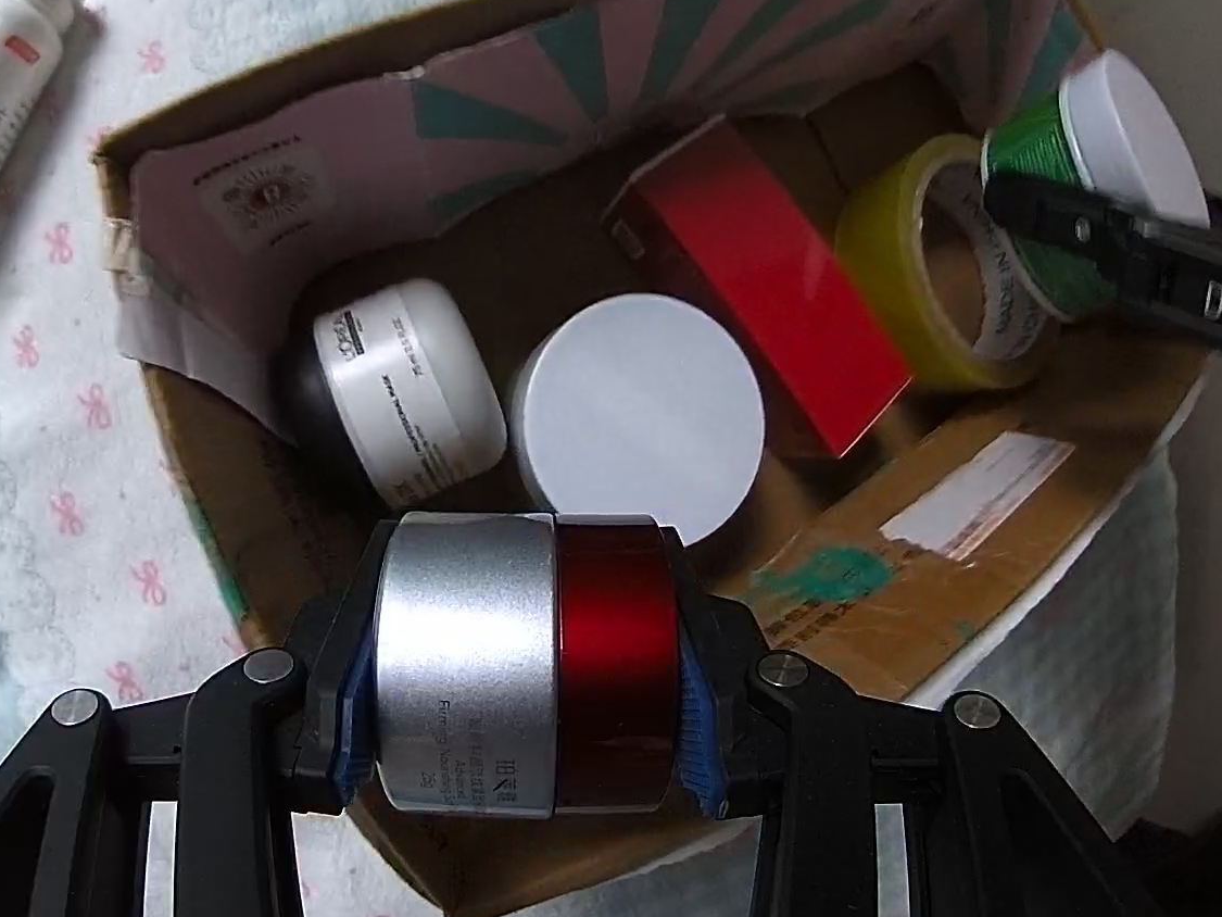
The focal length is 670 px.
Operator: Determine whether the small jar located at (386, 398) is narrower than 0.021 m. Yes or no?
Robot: No.
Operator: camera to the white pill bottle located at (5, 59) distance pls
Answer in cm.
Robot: 16.3 cm.
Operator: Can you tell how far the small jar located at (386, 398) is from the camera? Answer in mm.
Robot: 151 mm.
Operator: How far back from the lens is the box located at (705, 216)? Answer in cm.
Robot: 18.5 cm.
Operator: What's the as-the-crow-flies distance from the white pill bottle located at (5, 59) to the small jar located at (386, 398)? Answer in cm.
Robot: 19.3 cm.
